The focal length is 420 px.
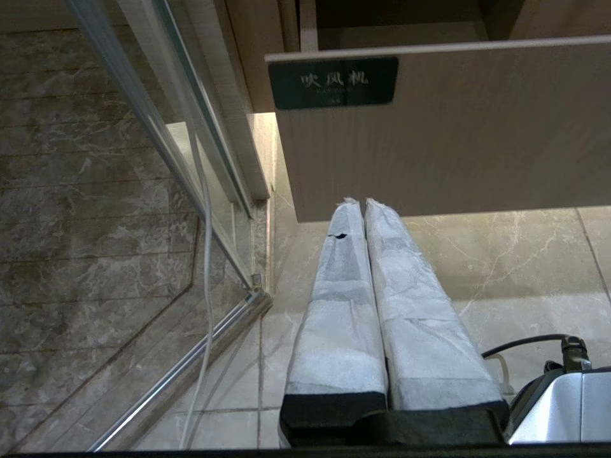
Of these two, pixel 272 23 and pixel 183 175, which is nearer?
pixel 183 175

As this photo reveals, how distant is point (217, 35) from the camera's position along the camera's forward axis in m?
0.41

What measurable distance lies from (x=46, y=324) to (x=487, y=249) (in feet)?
2.22

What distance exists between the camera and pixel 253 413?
561 millimetres

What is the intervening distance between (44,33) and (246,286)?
0.70 metres

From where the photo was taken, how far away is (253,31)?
1.511 ft

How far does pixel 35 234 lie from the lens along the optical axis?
2.163ft

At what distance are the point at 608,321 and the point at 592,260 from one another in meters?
0.10

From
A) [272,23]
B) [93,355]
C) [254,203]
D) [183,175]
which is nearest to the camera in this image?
[183,175]

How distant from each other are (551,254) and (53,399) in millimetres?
767

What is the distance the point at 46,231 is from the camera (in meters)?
0.66

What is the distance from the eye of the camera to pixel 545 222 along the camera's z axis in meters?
0.70

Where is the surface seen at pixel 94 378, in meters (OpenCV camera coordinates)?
(-0.280, 0.198, 0.553)

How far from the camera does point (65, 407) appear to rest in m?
0.54

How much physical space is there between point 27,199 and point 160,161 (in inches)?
8.48

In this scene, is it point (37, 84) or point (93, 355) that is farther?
point (37, 84)

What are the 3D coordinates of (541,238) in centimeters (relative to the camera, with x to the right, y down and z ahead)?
(39.7, 1.6, 68.8)

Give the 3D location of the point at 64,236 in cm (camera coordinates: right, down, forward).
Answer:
(-37.6, 1.3, 65.6)

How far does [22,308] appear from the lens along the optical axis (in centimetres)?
60.1

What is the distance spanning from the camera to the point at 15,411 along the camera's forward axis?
54.1 centimetres

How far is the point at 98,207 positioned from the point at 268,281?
30.8 cm

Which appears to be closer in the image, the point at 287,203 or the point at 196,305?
the point at 196,305

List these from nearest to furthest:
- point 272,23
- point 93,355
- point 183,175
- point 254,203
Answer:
point 183,175 < point 272,23 < point 93,355 < point 254,203
